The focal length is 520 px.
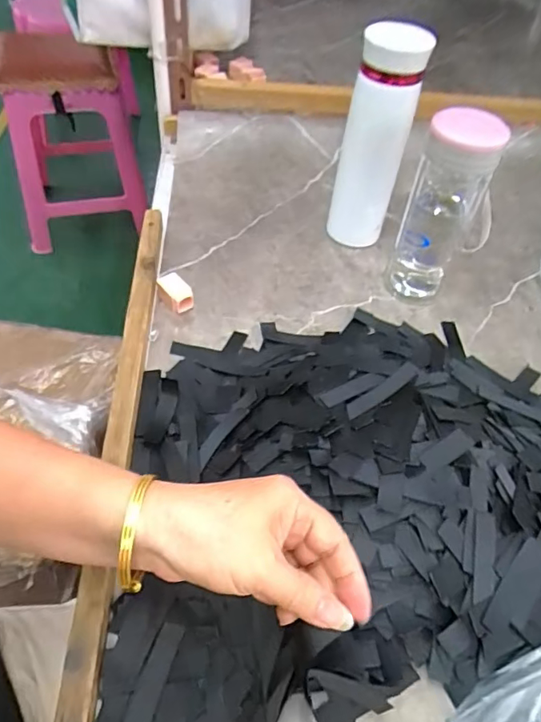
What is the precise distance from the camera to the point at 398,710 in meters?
0.324

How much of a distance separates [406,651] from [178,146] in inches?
26.34

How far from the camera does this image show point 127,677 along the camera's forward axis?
0.324 m

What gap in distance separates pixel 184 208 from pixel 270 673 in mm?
507

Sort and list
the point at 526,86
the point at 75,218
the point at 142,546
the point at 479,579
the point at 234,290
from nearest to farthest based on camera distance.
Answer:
the point at 142,546 < the point at 479,579 < the point at 234,290 < the point at 526,86 < the point at 75,218

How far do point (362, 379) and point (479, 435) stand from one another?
0.328 feet

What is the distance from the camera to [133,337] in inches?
18.48

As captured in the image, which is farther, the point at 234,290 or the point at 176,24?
the point at 176,24

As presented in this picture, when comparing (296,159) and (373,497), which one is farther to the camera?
(296,159)

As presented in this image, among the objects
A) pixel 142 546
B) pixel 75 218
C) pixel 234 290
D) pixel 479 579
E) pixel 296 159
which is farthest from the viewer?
pixel 75 218

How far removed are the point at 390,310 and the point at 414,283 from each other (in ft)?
0.152

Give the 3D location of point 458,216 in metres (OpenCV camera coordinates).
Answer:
(0.181, -0.140, 0.499)

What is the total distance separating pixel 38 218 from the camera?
153.7 centimetres

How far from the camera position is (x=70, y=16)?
2.267 feet

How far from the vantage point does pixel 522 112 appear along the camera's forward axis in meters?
0.785

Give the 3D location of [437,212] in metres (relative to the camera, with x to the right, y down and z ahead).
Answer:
(0.166, -0.148, 0.513)

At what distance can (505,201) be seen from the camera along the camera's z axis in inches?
27.37

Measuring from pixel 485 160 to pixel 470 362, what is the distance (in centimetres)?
18.8

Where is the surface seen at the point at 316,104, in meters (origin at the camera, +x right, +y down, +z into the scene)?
(0.068, -0.381, 0.766)

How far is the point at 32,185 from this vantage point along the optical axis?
4.904 feet

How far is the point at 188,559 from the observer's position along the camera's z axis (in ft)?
0.817

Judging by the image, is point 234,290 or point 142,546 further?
point 234,290

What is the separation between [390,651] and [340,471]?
0.119 m
